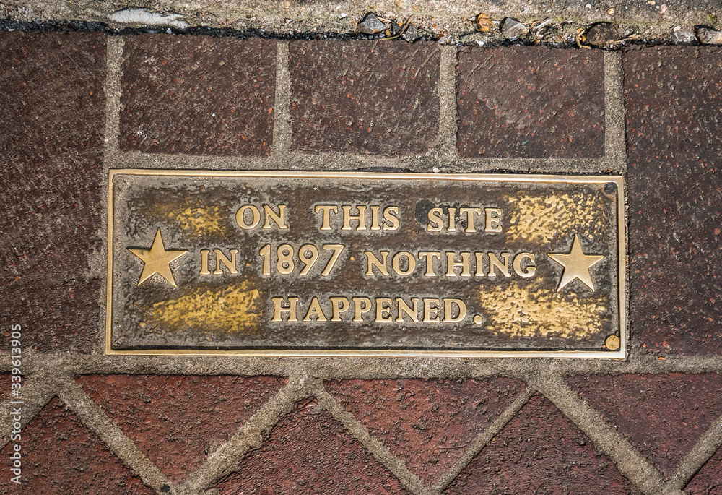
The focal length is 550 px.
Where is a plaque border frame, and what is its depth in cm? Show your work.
Position in the image: (379, 175)
Opposite edges: (108, 266), (624, 262)
Apparent size = √((624 - 108)² + (266 - 262)²) = 516 px
Real size ≈ 31.2 cm
Depth = focal length × real size / apparent size = 550 × 31.2 / 516 = 33.3 cm
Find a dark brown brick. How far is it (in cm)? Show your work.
Position in the image: (179, 412)
Opposite edges: (105, 412), (277, 391)
Apparent size = √((277 - 105)² + (412 - 391)²) = 173 px
Real size ≈ 10.3 cm
Depth = focal length × real size / apparent size = 550 × 10.3 / 173 = 32.7 cm
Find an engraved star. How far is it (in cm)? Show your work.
Position in the image: (157, 260)
Opposite edges: (155, 234), (173, 286)
Apparent size = √((173 - 155)² + (286 - 234)²) = 55 px
Real size ≈ 3.3 cm
Depth = focal length × real size / apparent size = 550 × 3.3 / 55 = 33.0 cm
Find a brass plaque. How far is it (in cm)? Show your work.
Position in the image: (365, 264)
Opposite edges: (109, 260), (622, 267)
Apparent size = √((622 - 109)² + (267 - 260)²) = 513 px
Real size ≈ 30.9 cm
Depth = focal length × real size / apparent size = 550 × 30.9 / 513 = 33.1 cm
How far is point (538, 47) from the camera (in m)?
0.339
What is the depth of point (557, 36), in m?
0.345
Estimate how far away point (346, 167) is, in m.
0.334
